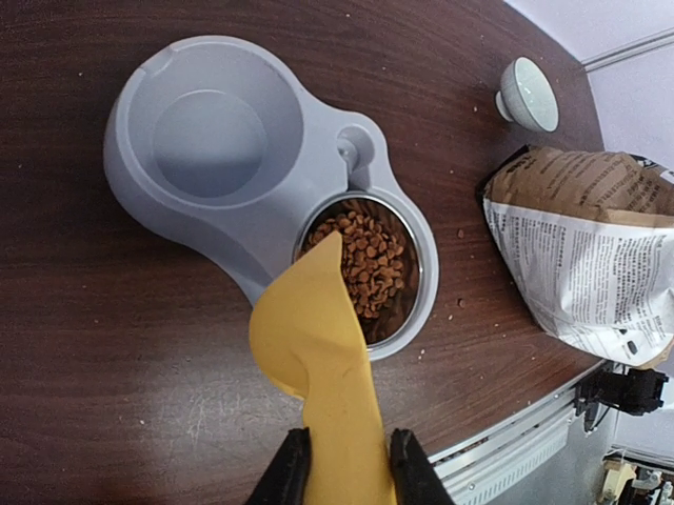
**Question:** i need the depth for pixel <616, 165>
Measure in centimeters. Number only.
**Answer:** 27

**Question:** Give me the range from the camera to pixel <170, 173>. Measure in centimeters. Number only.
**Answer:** 23

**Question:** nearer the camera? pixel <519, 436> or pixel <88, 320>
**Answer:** pixel <88, 320>

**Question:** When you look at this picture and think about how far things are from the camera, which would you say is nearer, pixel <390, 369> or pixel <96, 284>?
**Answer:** pixel <96, 284>

